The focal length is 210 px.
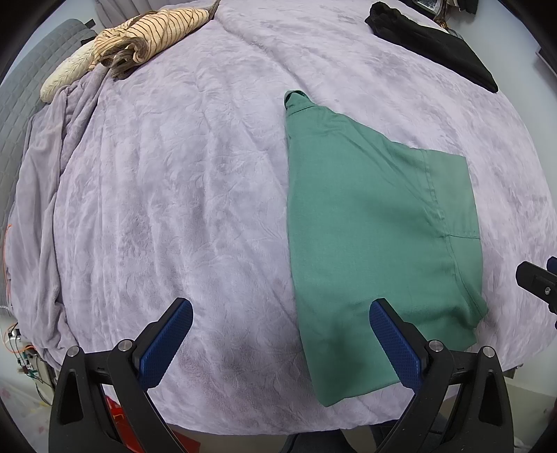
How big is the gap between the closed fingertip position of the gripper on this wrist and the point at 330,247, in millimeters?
117

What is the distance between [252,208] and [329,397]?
255 mm

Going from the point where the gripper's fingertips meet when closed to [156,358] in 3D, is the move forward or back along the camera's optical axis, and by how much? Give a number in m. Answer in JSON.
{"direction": "back", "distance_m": 0.063}

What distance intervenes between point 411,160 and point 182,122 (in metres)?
0.397

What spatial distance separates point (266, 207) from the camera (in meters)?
0.281

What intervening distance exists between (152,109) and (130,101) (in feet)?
0.474

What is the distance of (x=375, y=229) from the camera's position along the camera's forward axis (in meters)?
0.226

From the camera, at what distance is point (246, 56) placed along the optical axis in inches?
14.84

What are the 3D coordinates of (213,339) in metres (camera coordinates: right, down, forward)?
(-0.080, 0.130, 0.237)

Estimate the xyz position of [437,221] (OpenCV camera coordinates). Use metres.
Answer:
(0.211, -0.018, 0.223)

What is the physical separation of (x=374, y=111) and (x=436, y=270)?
28.8cm

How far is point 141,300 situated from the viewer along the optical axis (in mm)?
255

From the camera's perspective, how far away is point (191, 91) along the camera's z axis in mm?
366

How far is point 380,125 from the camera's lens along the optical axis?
30.4cm

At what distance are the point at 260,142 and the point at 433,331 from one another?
0.367 meters

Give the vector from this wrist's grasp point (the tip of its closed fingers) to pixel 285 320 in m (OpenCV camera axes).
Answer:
(0.010, 0.066, 0.110)

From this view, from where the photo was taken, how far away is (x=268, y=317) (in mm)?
243

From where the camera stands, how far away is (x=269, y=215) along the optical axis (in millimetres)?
278

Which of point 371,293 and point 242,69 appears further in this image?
point 242,69

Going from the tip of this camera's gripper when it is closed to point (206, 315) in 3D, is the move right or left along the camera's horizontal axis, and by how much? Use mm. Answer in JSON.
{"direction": "left", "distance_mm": 89}

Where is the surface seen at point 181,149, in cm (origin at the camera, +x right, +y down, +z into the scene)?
(-16.4, -14.9, 32.0)

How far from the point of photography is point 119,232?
0.284 meters

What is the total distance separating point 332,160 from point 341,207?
0.199 ft

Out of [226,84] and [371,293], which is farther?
[226,84]

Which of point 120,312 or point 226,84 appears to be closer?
point 120,312
